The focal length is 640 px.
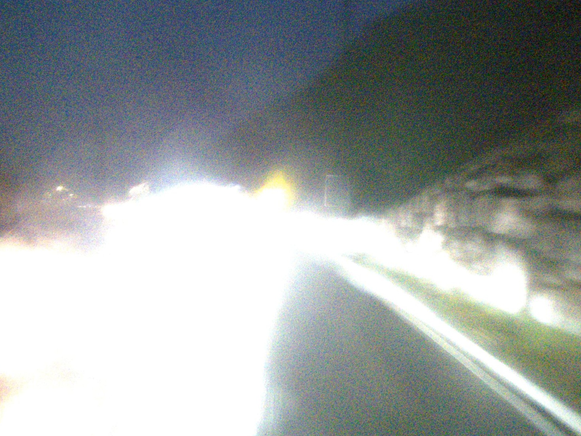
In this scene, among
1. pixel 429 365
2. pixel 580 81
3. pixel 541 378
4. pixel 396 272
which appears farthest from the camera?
pixel 580 81

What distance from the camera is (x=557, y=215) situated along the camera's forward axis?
771cm

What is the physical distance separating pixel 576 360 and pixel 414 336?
257 cm

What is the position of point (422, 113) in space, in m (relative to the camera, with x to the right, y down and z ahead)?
(7.78, -5.84, 37.59)

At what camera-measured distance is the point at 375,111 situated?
36.5 metres

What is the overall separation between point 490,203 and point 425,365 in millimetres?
4275

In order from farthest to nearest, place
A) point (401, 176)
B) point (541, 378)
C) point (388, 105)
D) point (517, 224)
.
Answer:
point (388, 105)
point (401, 176)
point (517, 224)
point (541, 378)

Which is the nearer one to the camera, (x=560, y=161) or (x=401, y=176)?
(x=560, y=161)

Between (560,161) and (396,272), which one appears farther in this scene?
(396,272)

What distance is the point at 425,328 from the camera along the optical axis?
8.94m

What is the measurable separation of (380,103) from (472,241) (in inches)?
1065

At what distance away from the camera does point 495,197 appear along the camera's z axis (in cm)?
1017

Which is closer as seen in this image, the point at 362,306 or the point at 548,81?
the point at 362,306

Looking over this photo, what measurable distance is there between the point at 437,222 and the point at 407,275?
4.58 feet

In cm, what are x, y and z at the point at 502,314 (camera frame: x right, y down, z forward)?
(284, 123, 857)

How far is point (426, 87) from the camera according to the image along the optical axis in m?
38.1

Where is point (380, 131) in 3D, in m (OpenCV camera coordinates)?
(5.30, -4.85, 37.79)

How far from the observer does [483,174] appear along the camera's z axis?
11.2 metres

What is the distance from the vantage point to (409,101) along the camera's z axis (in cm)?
3754

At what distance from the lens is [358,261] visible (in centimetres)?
1936

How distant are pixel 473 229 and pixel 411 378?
18.9 feet

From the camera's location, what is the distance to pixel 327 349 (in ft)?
24.6

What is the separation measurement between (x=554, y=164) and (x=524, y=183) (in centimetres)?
107
